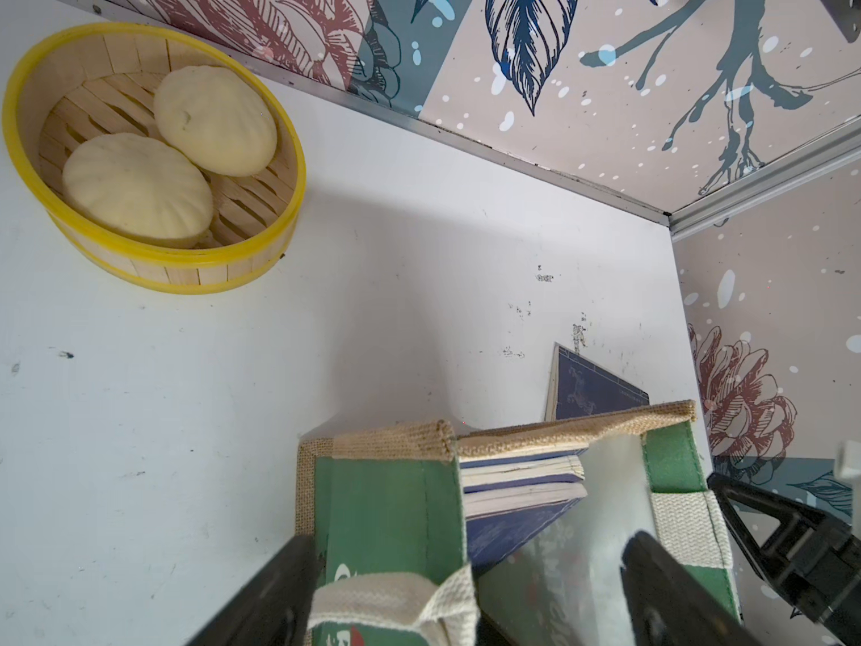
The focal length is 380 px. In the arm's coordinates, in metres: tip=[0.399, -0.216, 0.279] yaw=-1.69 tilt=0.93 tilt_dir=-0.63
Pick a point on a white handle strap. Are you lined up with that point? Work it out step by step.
White handle strap: at (399, 602)
Where the gripper would land if lowered vertically: (286, 490)
Offset right in the image ~ 0.006 m
Offset up in the image ~ -0.024 m
Image right, in the arm's axes = (cos(yaw), sin(yaw)) = (cos(-1.69), sin(-1.69)) = (-0.119, -0.993)
Image up, in the arm's axes = (-sin(yaw), cos(yaw)) = (0.993, -0.119)
Move = offset right * image right + offset up * image up = 0.006 * (-0.119, -0.993) + (-0.024) * (0.993, -0.119) = (-0.025, -0.003) m
Target = tip + move = (0.399, -0.216) + (-0.025, -0.003) = (0.374, -0.219) m
Length of the move = sqrt((-0.025)**2 + (-0.003)**2) = 0.025 m
Lined up (within 0.02 m)? 0.025 >= 0.02, so no
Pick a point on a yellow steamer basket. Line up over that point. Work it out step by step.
Yellow steamer basket: at (85, 79)
Where the gripper would land if lowered vertically: (286, 490)
Offset right in the image ~ -0.168 m
Offset up in the image ~ 0.259 m
Image right, in the arm's axes = (cos(yaw), sin(yaw)) = (cos(-1.69), sin(-1.69)) = (-0.119, -0.993)
Image up, in the arm's axes = (-sin(yaw), cos(yaw)) = (0.993, -0.119)
Move = offset right * image right + offset up * image up = -0.168 * (-0.119, -0.993) + 0.259 * (0.993, -0.119) = (0.277, 0.136) m
Target = tip + move = (0.399, -0.216) + (0.277, 0.136) = (0.676, -0.080) m
Length of the move = sqrt(0.277**2 + 0.136**2) = 0.309 m
Already lined up (within 0.02 m)? 0.309 >= 0.02, so no
